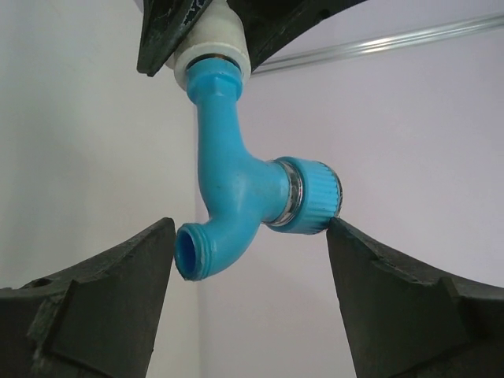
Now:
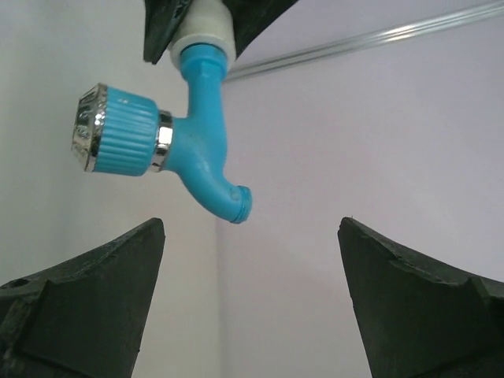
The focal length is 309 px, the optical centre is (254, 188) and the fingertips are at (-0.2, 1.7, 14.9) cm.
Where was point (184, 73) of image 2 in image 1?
[193, 91]
